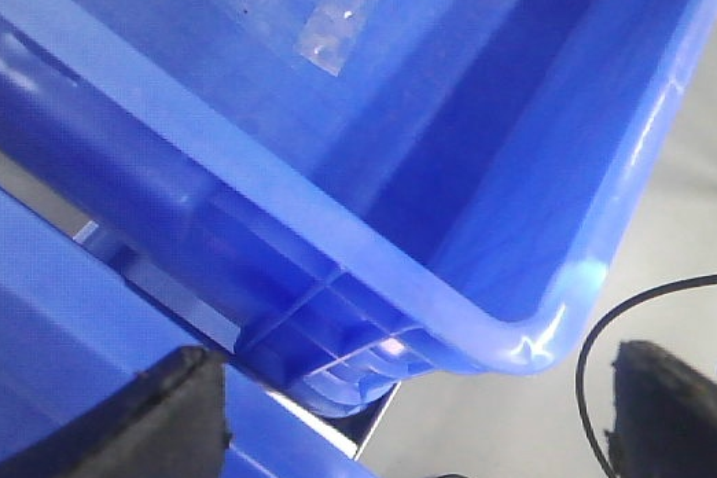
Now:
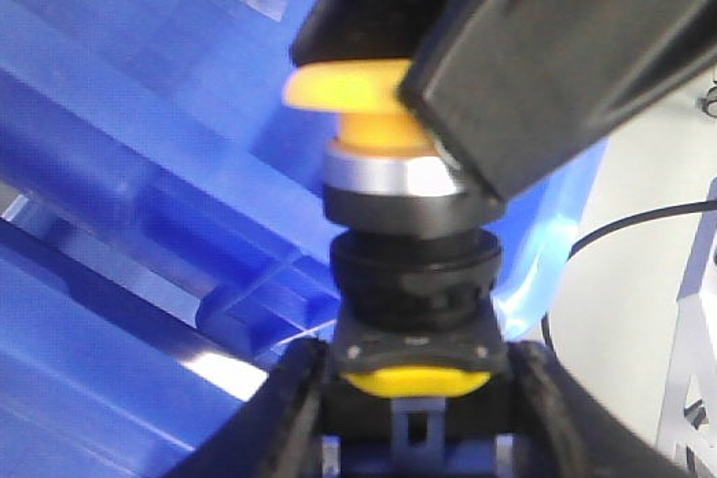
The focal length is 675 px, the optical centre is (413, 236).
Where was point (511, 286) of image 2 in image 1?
[539, 321]
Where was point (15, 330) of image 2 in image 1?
[78, 314]
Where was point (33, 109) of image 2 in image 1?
[113, 124]
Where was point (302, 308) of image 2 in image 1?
[337, 336]
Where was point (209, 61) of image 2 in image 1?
[269, 107]
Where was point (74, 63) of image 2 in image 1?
[155, 83]
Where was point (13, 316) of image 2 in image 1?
[77, 301]
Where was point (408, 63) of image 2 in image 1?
moved
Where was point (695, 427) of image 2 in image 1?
out of view
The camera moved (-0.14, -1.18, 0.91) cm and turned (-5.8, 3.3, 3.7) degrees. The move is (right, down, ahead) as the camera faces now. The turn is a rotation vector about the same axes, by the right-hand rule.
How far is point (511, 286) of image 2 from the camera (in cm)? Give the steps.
Match in image 1: (539, 321)
Lens distortion: small
With the camera's turn undone = (539, 321) rotated by (5.8, -3.3, -3.7) degrees = (501, 245)
Shift in y = 245 − 286 = -41 px
Pixels from centre = 245 − 236 = 9 px
Depth = (focal length × move down − pixels from centre × move ahead) / shift = (675 × (-1.18) − 9 × 0.91) / (-41) = (-796.5 − 8.19) / (-41) = -804.69 / (-41) = 19.6 cm
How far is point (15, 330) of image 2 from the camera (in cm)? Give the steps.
Match in image 1: (78, 314)
Lens distortion: small
With the camera's turn undone = (78, 314) rotated by (5.8, -3.3, -3.7) degrees = (35, 270)
Shift in y = 270 − 330 = -60 px
Pixels from centre = 270 − 236 = 34 px
Depth = (focal length × move down − pixels from centre × move ahead) / shift = (675 × (-1.18) − 34 × 0.91) / (-60) = (-796.5 − 30.94) / (-60) = -827.44 / (-60) = 13.8 cm
